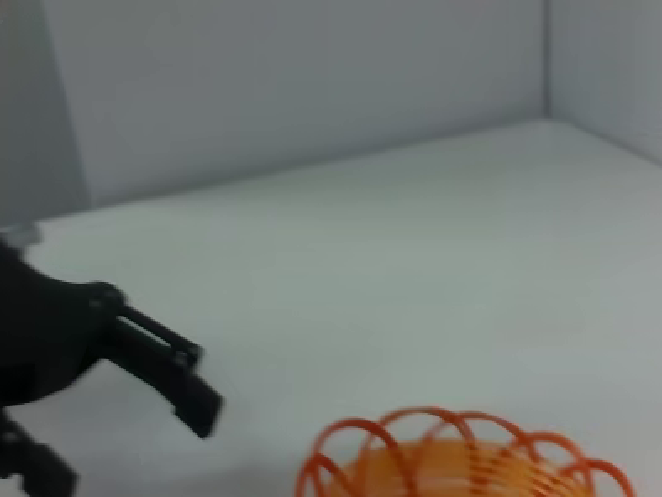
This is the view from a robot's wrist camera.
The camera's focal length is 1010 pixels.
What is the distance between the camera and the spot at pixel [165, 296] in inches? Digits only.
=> 25.3
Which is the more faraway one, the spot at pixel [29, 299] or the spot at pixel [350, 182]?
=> spot at pixel [350, 182]
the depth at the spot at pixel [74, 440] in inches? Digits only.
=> 19.6
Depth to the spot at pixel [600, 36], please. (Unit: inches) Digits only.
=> 31.9
